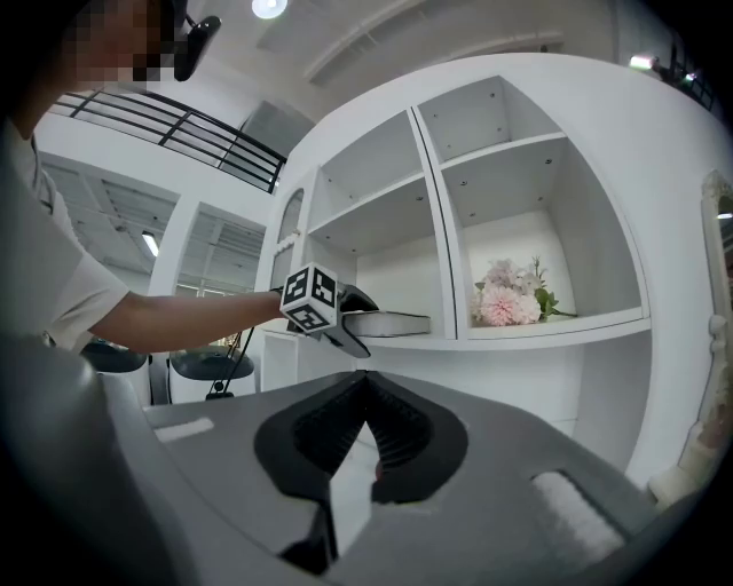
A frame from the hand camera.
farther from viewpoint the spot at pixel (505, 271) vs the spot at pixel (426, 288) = spot at pixel (426, 288)
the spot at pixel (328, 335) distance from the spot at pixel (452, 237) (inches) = 10.7
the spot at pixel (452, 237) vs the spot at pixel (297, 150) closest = spot at pixel (452, 237)
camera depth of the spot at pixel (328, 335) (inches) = 12.3
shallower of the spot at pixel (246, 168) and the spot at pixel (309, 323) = spot at pixel (309, 323)
